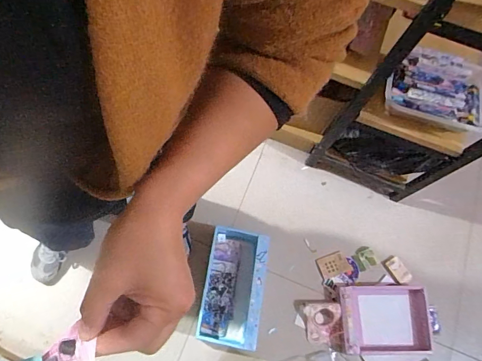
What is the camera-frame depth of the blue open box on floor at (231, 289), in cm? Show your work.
Opposite edges: (241, 230), (226, 348)
True size across the line of sight ≈ 36.8 cm
Size in pixels = √((241 − 226)² + (348 − 230)²) = 119 px
Focal length ≈ 360 px
Depth = focal length × true size / size in pixels = 360 × 36.8 / 119 = 111.3 cm
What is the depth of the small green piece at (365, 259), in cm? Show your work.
Opposite edges: (358, 247), (370, 268)
True size across the line of sight ≈ 7.9 cm
Size in pixels = √((370 − 358)² + (268 − 247)²) = 24 px
Depth = focal length × true size / size in pixels = 360 × 7.9 / 24 = 118.5 cm
